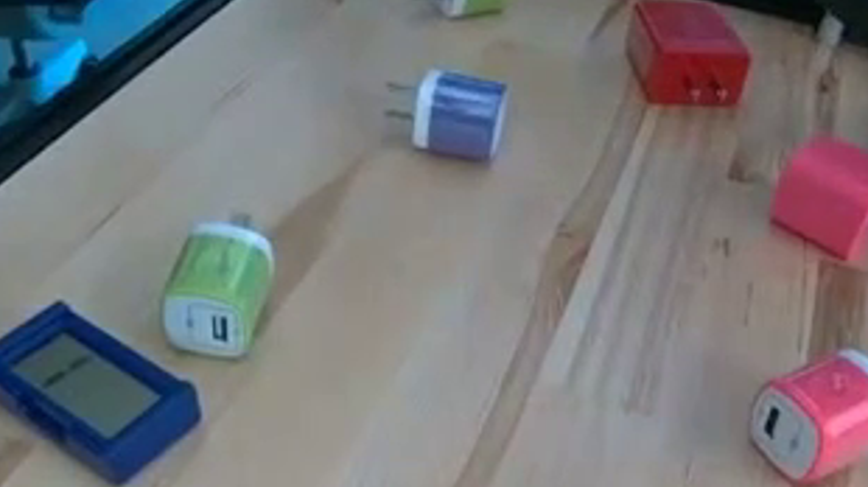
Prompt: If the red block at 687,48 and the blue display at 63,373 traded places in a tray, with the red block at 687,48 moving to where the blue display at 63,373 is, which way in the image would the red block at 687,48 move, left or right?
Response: left

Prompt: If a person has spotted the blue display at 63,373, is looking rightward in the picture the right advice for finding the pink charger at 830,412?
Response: yes

